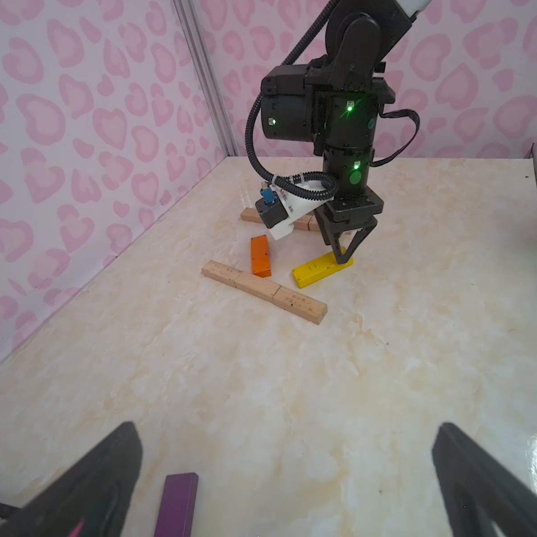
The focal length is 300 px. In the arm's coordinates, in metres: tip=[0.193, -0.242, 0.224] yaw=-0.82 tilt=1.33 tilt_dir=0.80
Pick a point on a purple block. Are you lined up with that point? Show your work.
Purple block: at (176, 504)
Going straight down, the gripper lands: below the image
Gap right in the image ≈ -0.148 m
Gap up in the image ≈ 0.035 m
Image right, in the arm's axes = (cos(yaw), sin(yaw)) = (cos(-0.82), sin(-0.82)) = (0.682, -0.731)
Image up, in the arm's axes = (-sin(yaw), cos(yaw)) = (0.731, 0.682)
Move = gap right · image right + gap up · image up = -0.148 · (0.682, -0.731) + 0.035 · (0.731, 0.682) = (-0.075, 0.132) m
Target = tip + move = (0.193, -0.242) + (-0.075, 0.132) = (0.118, -0.110) m
Distance to move = √((-0.075)² + 0.132²) = 0.152 m
Lined up (within 0.02 m)? 0.152 ≥ 0.02, so no
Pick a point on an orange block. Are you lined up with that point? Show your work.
Orange block: at (259, 255)
Going straight down, the gripper lands: below the image
Gap right in the image ≈ -0.088 m
Gap up in the image ≈ 0.348 m
Image right, in the arm's axes = (cos(yaw), sin(yaw)) = (cos(-0.82), sin(-0.82)) = (0.682, -0.731)
Image up, in the arm's axes = (-sin(yaw), cos(yaw)) = (0.731, 0.682)
Move = gap right · image right + gap up · image up = -0.088 · (0.682, -0.731) + 0.348 · (0.731, 0.682) = (0.194, 0.302) m
Target = tip + move = (0.193, -0.242) + (0.194, 0.302) = (0.387, 0.060) m
Distance to move = √(0.194² + 0.302²) = 0.359 m
Lined up (within 0.02 m)? 0.359 ≥ 0.02, so no
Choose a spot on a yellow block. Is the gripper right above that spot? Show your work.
Yellow block: at (318, 272)
Going straight down, the gripper lands: below the image
Gap right in the image ≈ 0.005 m
Gap up in the image ≈ 0.292 m
Image right, in the arm's axes = (cos(yaw), sin(yaw)) = (cos(-0.82), sin(-0.82)) = (0.682, -0.731)
Image up, in the arm's axes = (-sin(yaw), cos(yaw)) = (0.731, 0.682)
Move = gap right · image right + gap up · image up = 0.005 · (0.682, -0.731) + 0.292 · (0.731, 0.682) = (0.217, 0.195) m
Target = tip + move = (0.193, -0.242) + (0.217, 0.195) = (0.410, -0.047) m
Distance to move = √(0.217² + 0.195²) = 0.292 m
Lined up (within 0.02 m)? 0.292 ≥ 0.02, so no
